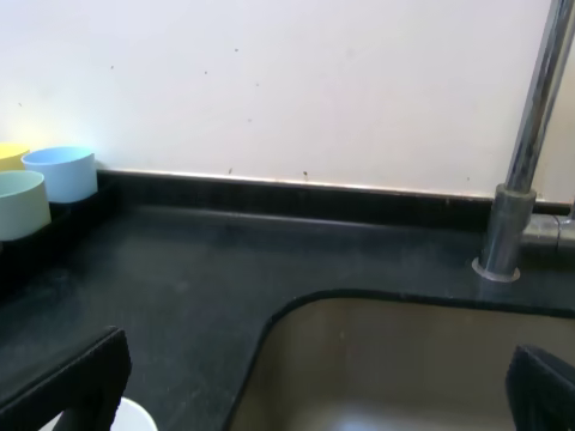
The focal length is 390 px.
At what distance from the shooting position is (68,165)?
469mm

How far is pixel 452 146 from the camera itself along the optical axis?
0.436 meters

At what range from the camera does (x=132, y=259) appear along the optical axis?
43.4cm

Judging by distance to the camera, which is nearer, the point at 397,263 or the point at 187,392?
the point at 187,392

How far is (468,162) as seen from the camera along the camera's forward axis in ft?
1.439

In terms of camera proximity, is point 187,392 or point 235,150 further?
point 235,150

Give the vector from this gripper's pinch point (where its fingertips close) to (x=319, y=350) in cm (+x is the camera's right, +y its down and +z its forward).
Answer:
(1.9, 7.6, 22.5)

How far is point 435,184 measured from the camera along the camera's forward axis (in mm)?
458

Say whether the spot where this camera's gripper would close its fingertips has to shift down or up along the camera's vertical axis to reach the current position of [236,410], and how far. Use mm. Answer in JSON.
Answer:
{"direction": "down", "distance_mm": 93}

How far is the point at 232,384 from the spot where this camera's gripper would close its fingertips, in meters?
0.206

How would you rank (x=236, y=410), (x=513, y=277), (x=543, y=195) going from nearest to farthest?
(x=236, y=410)
(x=513, y=277)
(x=543, y=195)

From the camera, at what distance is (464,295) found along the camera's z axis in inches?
13.89

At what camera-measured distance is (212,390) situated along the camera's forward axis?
0.905 feet

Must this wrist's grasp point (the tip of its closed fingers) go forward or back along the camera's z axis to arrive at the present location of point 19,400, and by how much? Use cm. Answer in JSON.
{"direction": "back", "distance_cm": 2.7}

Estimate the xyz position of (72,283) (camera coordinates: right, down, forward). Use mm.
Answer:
(-209, 66, 399)

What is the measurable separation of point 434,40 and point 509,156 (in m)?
0.155

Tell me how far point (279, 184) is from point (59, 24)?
0.313 metres

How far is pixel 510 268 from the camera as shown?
0.366 m

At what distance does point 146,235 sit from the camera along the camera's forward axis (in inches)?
18.77

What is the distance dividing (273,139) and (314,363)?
27.2 cm

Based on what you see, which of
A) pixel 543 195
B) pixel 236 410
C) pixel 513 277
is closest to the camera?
pixel 236 410

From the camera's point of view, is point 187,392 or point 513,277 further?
point 513,277

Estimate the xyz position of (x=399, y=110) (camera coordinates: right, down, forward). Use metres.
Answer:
(0.126, -0.118, 0.432)

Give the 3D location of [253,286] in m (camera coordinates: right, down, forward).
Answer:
(-0.032, 0.069, 0.381)

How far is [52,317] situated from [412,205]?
38.2 centimetres

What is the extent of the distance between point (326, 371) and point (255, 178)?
0.890 ft

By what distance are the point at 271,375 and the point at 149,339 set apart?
0.346ft
